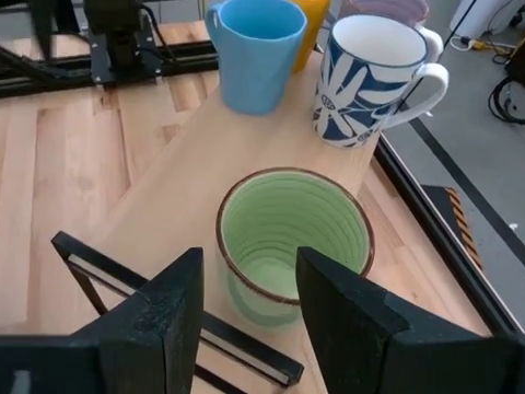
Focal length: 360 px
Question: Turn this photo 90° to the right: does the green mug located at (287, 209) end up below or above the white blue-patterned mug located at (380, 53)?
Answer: above

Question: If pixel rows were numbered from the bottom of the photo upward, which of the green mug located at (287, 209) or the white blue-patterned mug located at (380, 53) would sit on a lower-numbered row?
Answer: the green mug

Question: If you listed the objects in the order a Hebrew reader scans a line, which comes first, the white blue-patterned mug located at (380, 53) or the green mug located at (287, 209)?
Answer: the white blue-patterned mug

